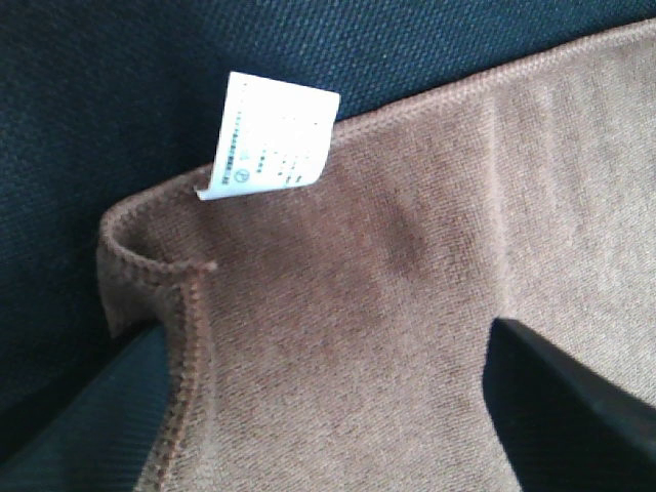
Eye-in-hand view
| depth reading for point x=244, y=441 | 0.135 m |
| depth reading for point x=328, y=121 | 0.131 m |
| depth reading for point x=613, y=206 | 0.178 m |
